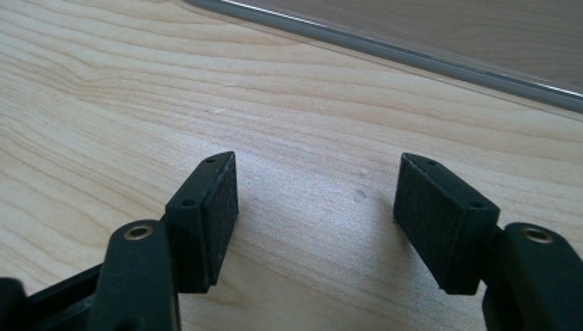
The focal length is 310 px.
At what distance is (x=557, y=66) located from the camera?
0.14 meters

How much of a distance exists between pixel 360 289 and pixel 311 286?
0.01 m

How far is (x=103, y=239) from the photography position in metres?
0.10

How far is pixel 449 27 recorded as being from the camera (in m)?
0.15

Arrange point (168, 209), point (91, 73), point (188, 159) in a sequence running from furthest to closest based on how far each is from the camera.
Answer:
point (91, 73) > point (188, 159) > point (168, 209)

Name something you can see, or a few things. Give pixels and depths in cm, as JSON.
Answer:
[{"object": "brown tray", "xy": [446, 31], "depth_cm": 15.1}]

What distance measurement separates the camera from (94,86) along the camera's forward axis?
0.445 ft

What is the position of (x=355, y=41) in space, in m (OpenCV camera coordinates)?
(0.031, -0.060, 0.148)

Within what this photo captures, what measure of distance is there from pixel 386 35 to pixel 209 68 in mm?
87

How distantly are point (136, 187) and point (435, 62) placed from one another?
13.9cm

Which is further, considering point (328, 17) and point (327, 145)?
point (328, 17)

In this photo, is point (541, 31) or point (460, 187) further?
point (541, 31)

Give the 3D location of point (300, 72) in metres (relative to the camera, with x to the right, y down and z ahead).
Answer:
(0.004, -0.043, 0.140)

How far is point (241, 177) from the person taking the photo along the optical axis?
11.4 centimetres

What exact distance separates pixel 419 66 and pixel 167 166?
0.391 feet

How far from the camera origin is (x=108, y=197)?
0.359ft

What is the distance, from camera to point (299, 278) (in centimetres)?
9.6

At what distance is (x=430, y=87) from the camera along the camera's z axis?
135 millimetres
